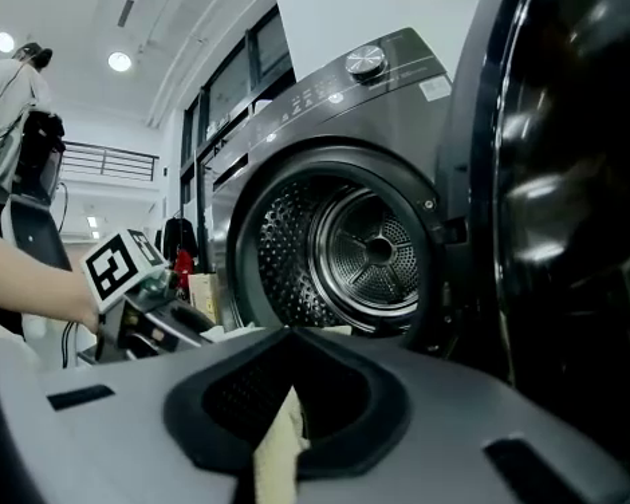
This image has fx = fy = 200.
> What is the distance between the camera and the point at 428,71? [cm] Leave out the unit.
20.0
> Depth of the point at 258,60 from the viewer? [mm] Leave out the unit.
2253
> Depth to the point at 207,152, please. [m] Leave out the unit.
2.889
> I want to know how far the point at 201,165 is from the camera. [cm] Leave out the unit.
306.8
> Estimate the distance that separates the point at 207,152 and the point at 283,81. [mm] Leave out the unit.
1866
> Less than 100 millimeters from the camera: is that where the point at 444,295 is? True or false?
False
